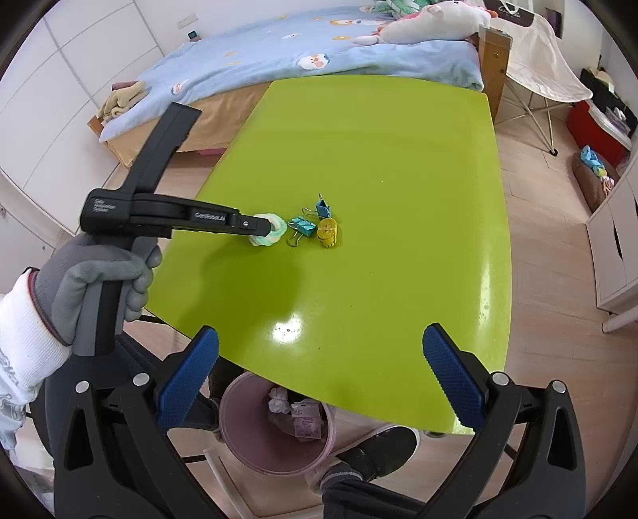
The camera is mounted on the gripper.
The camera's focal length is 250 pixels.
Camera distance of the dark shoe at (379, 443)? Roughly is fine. The dark shoe at (379, 443) sits 41 centimetres from the camera.
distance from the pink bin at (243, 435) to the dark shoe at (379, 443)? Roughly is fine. The distance from the pink bin at (243, 435) to the dark shoe at (379, 443) is 29 centimetres.
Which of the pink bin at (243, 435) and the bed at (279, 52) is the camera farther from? Comparing how far the pink bin at (243, 435) and the bed at (279, 52) are from the camera, the farther is the bed.
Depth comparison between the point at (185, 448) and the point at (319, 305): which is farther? Between the point at (185, 448) and the point at (319, 305), the more distant from the lens is the point at (185, 448).
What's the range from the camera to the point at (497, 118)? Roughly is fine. The distance between the lens and the point at (497, 118) is 82 centimetres.
